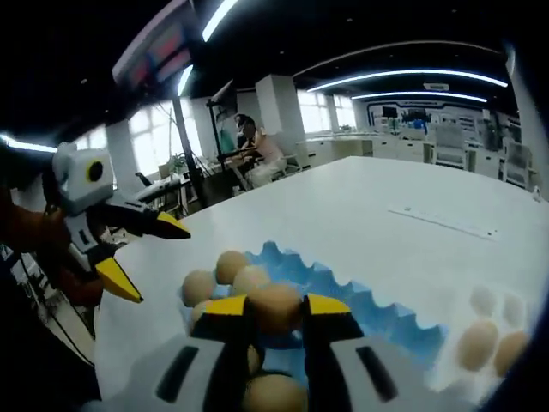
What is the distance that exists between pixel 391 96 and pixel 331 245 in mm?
7209

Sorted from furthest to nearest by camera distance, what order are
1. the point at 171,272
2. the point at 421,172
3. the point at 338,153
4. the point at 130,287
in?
the point at 338,153 > the point at 421,172 > the point at 171,272 > the point at 130,287

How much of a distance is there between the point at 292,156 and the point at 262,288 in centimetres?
217.6

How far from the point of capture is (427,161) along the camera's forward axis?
171.4 cm

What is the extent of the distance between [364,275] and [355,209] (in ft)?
0.651

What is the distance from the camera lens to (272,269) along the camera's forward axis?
21.4 cm

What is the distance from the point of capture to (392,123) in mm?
4099

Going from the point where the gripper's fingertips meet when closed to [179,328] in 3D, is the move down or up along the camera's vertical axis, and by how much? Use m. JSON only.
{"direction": "down", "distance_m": 0.084}

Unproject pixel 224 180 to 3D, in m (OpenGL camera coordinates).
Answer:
(-0.608, 0.360, -2.009)

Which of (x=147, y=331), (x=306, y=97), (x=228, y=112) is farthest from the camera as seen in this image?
(x=306, y=97)

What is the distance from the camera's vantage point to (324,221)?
1.121ft

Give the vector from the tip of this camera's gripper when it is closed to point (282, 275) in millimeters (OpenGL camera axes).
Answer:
(-4, -19, -74)

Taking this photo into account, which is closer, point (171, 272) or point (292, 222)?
point (171, 272)

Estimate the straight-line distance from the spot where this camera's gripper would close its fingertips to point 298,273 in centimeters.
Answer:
7.0

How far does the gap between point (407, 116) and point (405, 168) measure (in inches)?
199.07

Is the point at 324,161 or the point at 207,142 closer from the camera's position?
the point at 324,161

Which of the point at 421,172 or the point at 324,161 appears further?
the point at 324,161

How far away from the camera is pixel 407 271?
0.174 meters

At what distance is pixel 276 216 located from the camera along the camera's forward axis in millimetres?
402

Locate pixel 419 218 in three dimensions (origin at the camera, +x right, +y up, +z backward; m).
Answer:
(0.275, -0.013, -0.269)

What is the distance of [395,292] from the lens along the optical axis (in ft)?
0.510

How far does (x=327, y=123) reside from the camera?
212.38 inches

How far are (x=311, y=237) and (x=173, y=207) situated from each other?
78.28 inches

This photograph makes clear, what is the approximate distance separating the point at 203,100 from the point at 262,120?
1726mm

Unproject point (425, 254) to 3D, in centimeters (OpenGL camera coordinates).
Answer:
(21.1, -6.1, -18.7)

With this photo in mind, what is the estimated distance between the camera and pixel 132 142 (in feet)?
9.571

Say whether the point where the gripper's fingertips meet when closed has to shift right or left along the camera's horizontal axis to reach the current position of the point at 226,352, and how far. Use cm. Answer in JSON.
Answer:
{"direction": "left", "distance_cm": 3.0}
